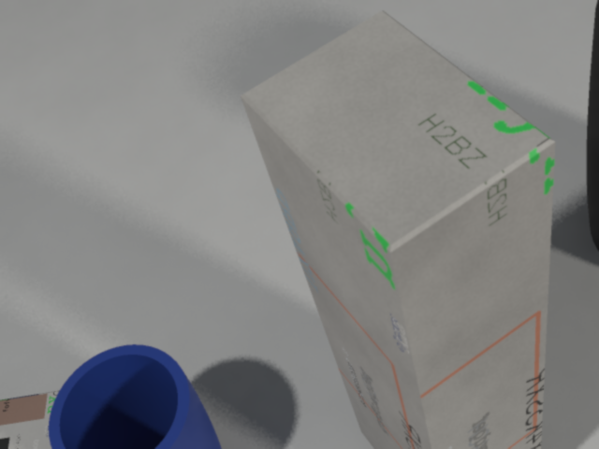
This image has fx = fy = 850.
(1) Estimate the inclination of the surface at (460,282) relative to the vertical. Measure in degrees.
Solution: Roughly 0 degrees
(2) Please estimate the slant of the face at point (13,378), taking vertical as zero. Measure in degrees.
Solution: Roughly 90 degrees
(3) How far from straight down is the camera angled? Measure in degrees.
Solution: Roughly 39 degrees
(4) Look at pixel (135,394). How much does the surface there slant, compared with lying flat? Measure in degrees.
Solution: Roughly 87 degrees
